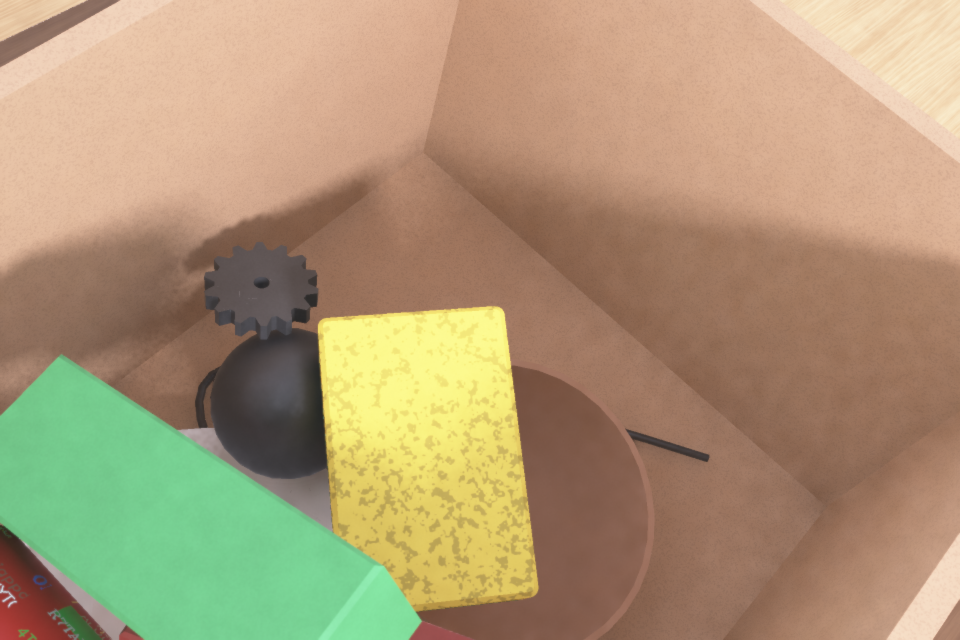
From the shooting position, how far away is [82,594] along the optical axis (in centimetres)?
46.0

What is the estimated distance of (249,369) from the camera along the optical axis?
1.460ft

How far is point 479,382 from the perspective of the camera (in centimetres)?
42.9

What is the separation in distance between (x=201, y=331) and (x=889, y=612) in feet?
1.128

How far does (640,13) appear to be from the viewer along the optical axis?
441mm

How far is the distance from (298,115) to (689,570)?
27.5 cm

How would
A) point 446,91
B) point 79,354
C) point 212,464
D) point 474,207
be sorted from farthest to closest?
point 474,207 → point 446,91 → point 79,354 → point 212,464

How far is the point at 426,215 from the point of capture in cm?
59.3

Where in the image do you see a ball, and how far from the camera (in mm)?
[272,405], 439 mm

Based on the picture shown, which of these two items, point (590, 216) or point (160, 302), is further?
point (590, 216)

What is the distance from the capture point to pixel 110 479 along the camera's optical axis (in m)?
0.299

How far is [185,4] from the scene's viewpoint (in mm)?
358

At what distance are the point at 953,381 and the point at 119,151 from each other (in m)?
0.330

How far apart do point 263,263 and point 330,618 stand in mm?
234

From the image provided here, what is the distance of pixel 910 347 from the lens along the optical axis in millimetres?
450

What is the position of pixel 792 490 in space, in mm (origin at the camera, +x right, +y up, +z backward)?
(156, -85, -556)

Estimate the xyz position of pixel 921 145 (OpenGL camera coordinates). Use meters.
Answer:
(0.154, 0.061, -0.388)

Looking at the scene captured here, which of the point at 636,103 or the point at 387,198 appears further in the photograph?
the point at 387,198
